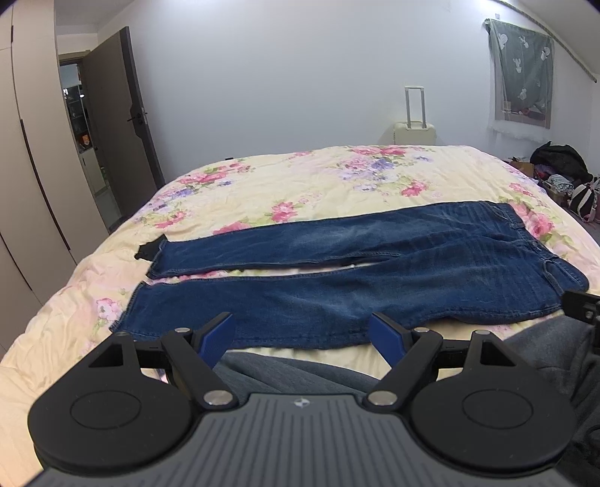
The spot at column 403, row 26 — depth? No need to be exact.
That's 168 centimetres.

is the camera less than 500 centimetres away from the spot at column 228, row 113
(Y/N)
Y.

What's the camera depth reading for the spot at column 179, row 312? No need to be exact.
The depth is 52 centimetres.

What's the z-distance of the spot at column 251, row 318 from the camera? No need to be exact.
Its depth is about 49 centimetres.

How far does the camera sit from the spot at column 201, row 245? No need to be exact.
Estimated at 73 centimetres.

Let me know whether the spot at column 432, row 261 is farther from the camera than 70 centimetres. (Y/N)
N.

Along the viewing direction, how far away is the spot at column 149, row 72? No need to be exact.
It's about 203 centimetres away.

